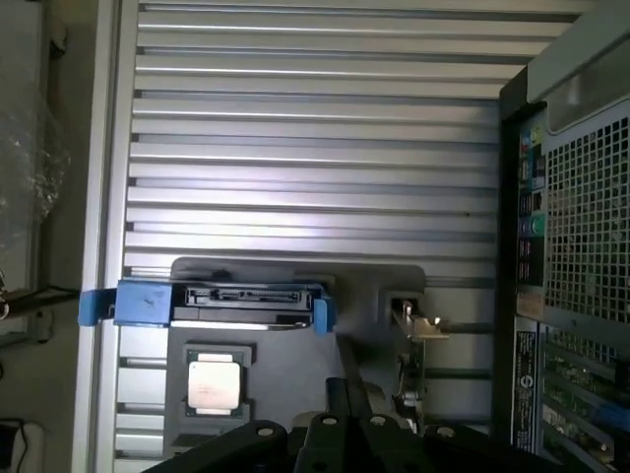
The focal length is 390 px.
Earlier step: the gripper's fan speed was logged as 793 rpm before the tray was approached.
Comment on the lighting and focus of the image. Dim and slightly soft, with glare on the metal slats
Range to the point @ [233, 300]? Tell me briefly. The point @ [233, 300] lies at roughly 183 mm from the camera.
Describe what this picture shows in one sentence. A camera above a dark gripper looks down at a slatted metal surface holding a dark tray with a square processor chip and a black drive-like part with blue ends, beside an open computer case.
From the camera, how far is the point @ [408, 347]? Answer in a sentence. From the viewpoint of this photo, the point @ [408, 347] is 302 mm away.
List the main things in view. Processor chip, dark tray, black part with blue ends, metal bracket, computer case, slatted metal surface, gripper
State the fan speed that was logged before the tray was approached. The logged fan speed was 793 rpm.
